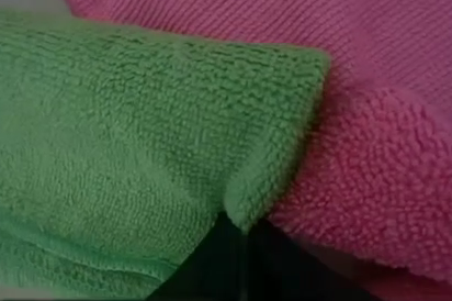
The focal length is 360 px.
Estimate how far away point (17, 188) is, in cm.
12.2
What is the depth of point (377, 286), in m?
0.101
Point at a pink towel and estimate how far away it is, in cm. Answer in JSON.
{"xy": [427, 188], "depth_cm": 9.1}
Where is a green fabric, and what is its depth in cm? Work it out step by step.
Pixel: (69, 136)
Opposite edges: (57, 290), (94, 25)
Apparent span = √((94 - 57)² + (290 - 25)²) = 268 px
Physical span ≈ 8.9 cm
Distance = focal length · physical span / apparent span = 360 · 8.9 / 268 = 12.0 cm
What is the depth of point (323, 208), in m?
0.097
